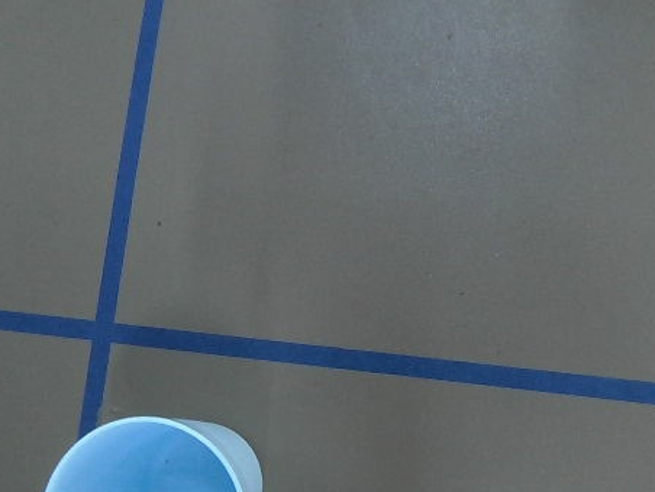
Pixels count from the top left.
distance camera point (213, 269)
Answer in a sentence.
Answer: It's roughly 0.333 m from the lens.
distance camera point (313, 55)
Answer in a sentence.
Answer: It's roughly 0.344 m from the lens.
distance camera point (267, 424)
Answer in a sentence.
Answer: It's roughly 0.320 m from the lens.
distance camera point (103, 201)
Answer in a sentence.
Answer: It's roughly 0.344 m from the lens.
distance camera point (296, 148)
Answer in a sentence.
Answer: It's roughly 0.338 m from the lens.
distance camera point (384, 26)
Answer in a sentence.
Answer: It's roughly 0.343 m from the lens.
Looking at this photo, what's the depth of point (567, 29)? Tell me briefly.
Answer: Roughly 0.334 m from the viewpoint.
